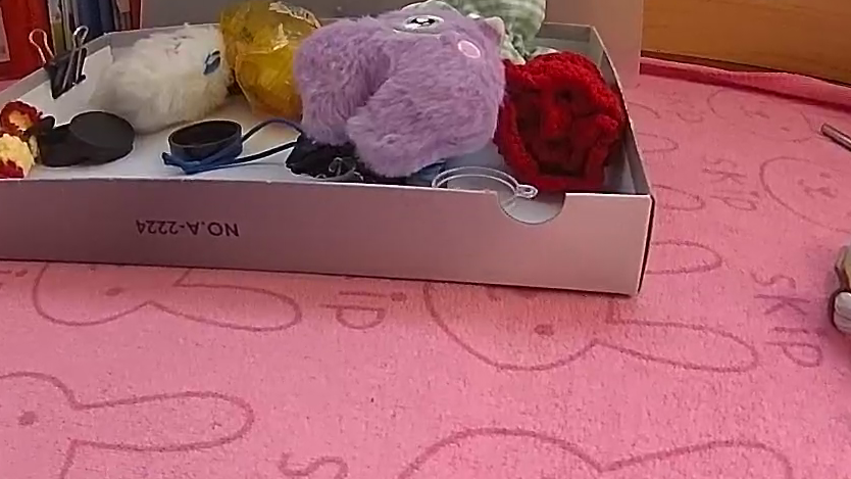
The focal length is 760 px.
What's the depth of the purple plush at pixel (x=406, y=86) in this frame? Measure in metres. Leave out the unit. 0.245
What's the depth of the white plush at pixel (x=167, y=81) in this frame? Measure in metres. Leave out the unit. 0.330
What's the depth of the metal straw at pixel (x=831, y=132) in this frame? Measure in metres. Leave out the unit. 0.363
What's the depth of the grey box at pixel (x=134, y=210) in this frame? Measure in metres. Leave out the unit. 0.235
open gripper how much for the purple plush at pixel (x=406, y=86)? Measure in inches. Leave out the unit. 2.9
